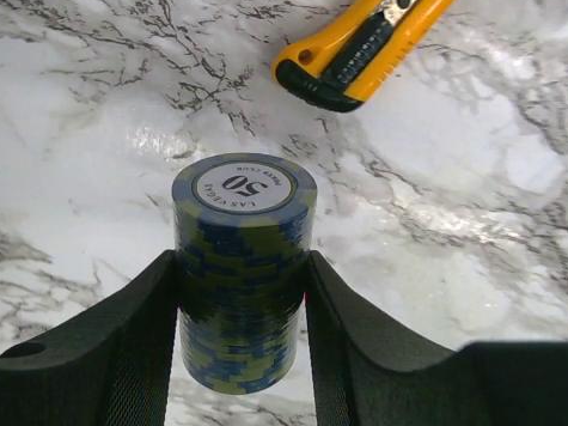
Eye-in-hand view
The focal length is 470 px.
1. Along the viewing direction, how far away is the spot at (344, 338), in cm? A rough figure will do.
8 cm
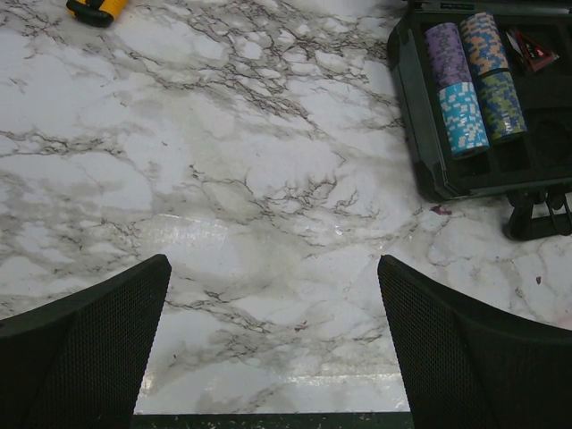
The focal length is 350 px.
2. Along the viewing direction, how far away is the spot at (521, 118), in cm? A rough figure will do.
35 cm
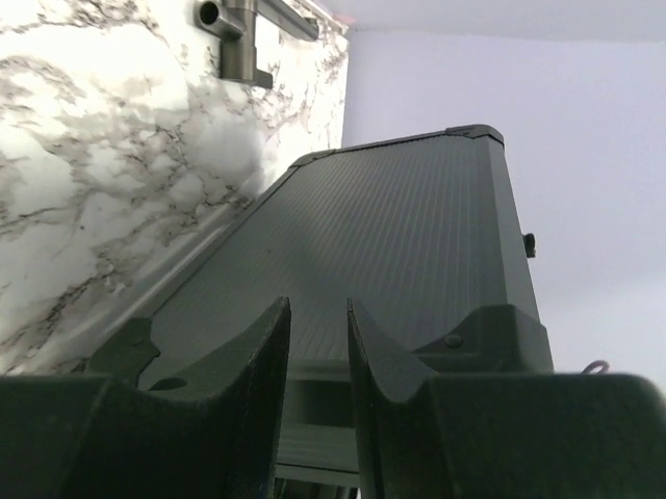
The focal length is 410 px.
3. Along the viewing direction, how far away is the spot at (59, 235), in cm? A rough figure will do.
23 cm
